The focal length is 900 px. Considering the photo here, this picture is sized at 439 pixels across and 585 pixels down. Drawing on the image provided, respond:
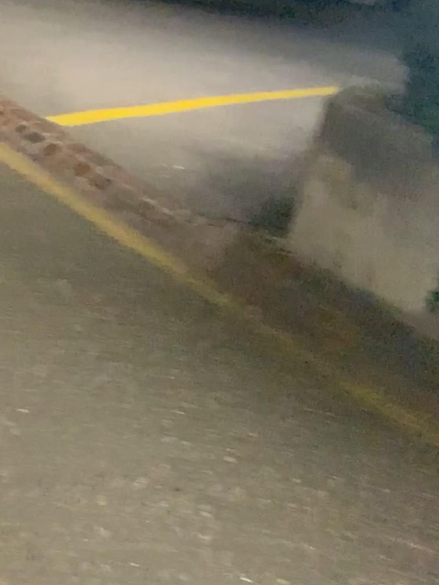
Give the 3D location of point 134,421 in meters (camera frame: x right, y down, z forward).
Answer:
(-0.25, 0.38, 2.59)

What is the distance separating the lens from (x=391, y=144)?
354 cm

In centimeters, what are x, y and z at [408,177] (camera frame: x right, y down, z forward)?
(71, -44, 348)

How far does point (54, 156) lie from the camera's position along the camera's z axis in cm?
455

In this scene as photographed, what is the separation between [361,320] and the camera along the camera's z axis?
359 cm

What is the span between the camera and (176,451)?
250cm

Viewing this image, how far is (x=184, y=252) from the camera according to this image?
3853 millimetres

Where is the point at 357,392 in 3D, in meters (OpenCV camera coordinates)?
(0.47, 0.34, 3.07)

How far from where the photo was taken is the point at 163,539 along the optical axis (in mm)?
2153

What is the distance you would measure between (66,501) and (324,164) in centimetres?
213

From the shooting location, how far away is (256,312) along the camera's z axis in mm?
3470

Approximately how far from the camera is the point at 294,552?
2226 millimetres

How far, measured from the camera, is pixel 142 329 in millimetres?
3131

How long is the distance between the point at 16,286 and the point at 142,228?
93 centimetres
